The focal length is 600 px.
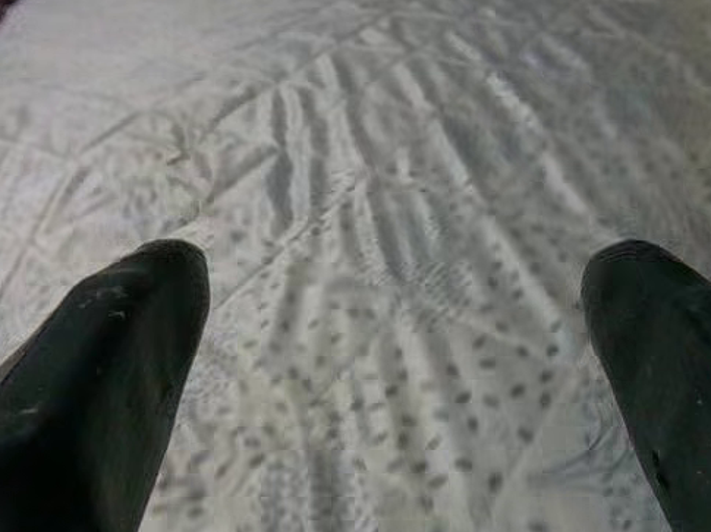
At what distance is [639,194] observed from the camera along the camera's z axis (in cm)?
38.0

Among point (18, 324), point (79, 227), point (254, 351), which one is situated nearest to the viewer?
point (254, 351)

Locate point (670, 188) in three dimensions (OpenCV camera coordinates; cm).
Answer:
(20.4, -5.0, 37.9)

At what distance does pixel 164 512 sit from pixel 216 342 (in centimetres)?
9.8

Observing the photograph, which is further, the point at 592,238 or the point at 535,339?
the point at 592,238

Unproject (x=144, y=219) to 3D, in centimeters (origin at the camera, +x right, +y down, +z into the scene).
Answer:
(-16.1, -3.6, 45.6)

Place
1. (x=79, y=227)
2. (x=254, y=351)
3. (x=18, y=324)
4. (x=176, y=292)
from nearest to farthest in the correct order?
(x=176, y=292) → (x=254, y=351) → (x=18, y=324) → (x=79, y=227)

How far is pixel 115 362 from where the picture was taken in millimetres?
67

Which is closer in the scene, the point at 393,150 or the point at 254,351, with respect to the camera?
the point at 254,351

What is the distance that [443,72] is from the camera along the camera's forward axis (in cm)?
54.8

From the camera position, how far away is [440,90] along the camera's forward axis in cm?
52.3

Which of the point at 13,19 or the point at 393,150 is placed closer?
the point at 393,150

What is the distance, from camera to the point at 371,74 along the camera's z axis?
0.57 m

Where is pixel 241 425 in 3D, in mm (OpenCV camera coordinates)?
(-58, 81, 306)

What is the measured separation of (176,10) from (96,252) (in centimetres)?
50.5

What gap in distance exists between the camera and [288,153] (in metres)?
0.49

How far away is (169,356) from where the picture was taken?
0.09 meters

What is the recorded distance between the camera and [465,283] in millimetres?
348

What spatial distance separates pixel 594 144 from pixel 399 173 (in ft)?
0.47

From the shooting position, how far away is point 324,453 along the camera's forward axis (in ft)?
0.94

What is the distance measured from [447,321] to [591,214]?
0.12 meters

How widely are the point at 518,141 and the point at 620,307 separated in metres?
0.38
